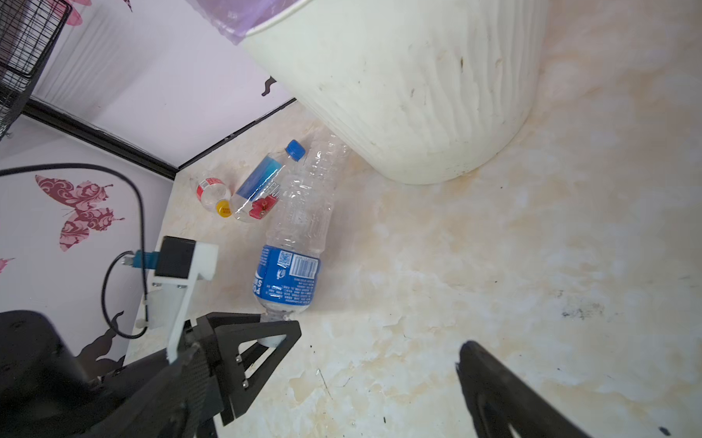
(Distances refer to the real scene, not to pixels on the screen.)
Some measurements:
Distance between the spot at pixel <92, 170> and the spot at pixel <450, 255> please Answer: Straight line: 88.6 cm.
How far into the scene is the spot at pixel <92, 170>, counting from the camera? Answer: Somewhere near 64.4 cm.
What's the front-to-back distance from the spot at pixel <473, 401> to the spot at pixel <602, 377>, relative to the camera? Answer: Looks like 11.9 cm.
